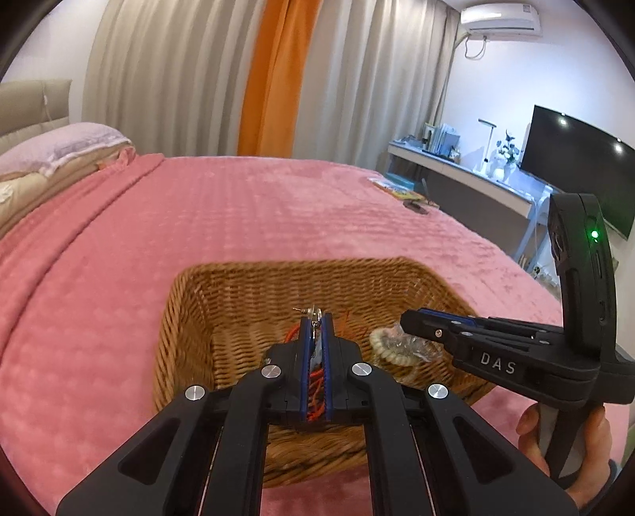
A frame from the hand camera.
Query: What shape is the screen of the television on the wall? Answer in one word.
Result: Rectangular
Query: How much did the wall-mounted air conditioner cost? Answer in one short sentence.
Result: The photo can't tell us what the air conditioner cost.
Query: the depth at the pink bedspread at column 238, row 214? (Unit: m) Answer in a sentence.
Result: The depth of the pink bedspread at column 238, row 214 is 0.475 meters.
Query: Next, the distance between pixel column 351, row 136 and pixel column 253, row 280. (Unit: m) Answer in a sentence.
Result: Taking depth into account, pixel column 351, row 136 and pixel column 253, row 280 are 1.946 meters apart.
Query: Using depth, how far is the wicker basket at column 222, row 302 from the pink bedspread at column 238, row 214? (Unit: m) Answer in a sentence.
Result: The direct distance between the wicker basket at column 222, row 302 and the pink bedspread at column 238, row 214 works out to 0.294 meters.
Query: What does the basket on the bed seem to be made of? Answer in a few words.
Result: Woven wicker
